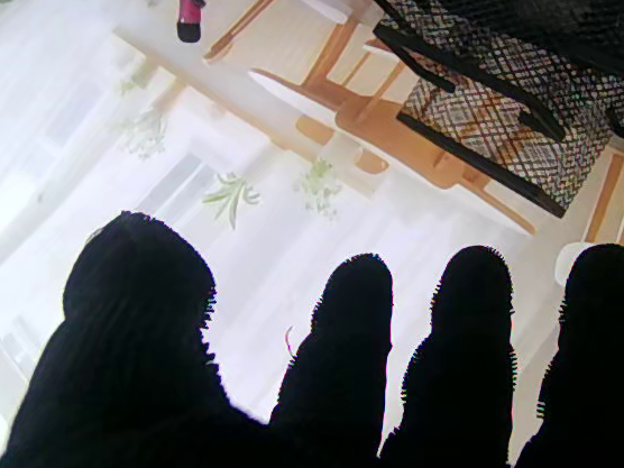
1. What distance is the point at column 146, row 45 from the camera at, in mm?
866 mm.
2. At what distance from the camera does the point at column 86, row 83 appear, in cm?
88.5 cm.
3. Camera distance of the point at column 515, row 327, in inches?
20.5 in.
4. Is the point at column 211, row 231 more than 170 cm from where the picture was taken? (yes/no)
No.
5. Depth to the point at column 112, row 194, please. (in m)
0.804 m.
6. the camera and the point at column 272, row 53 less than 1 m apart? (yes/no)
Yes.
